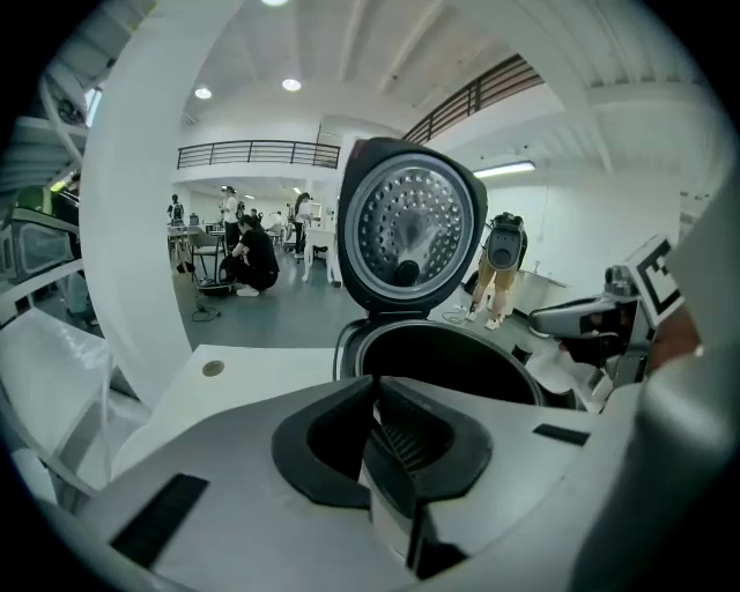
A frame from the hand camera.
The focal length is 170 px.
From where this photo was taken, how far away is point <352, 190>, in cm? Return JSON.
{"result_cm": 19.6}
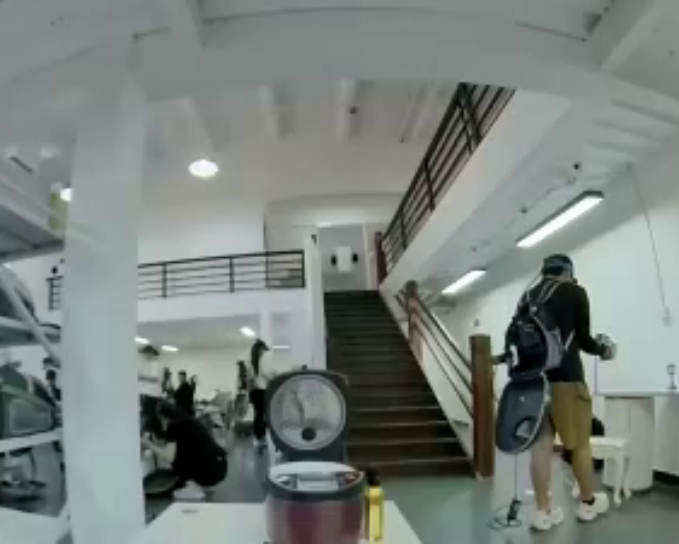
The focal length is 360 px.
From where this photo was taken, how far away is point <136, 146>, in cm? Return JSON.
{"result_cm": 157.5}
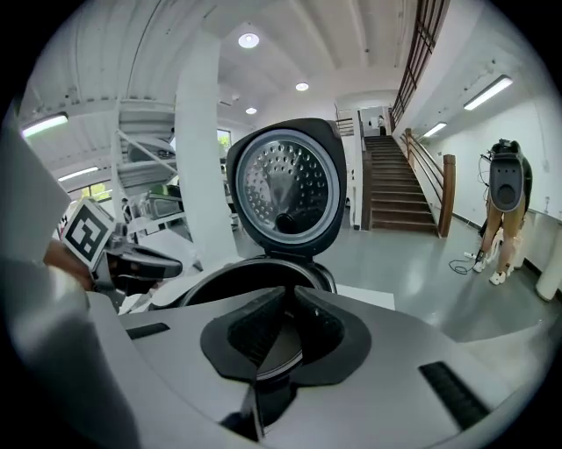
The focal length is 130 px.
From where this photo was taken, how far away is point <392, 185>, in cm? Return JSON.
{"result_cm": 240.8}
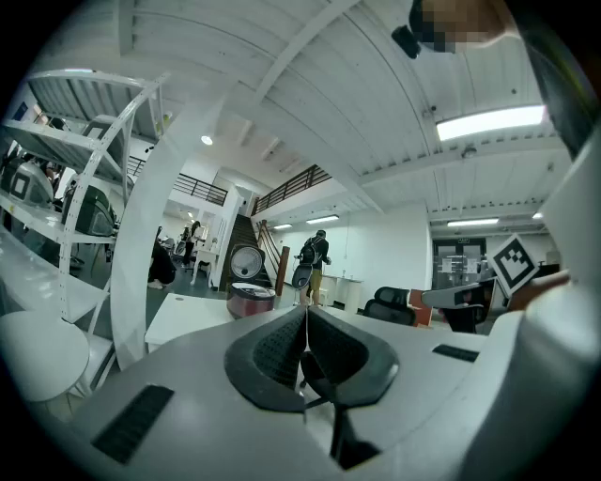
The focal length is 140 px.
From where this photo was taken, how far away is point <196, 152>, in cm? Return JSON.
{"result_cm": 472.3}
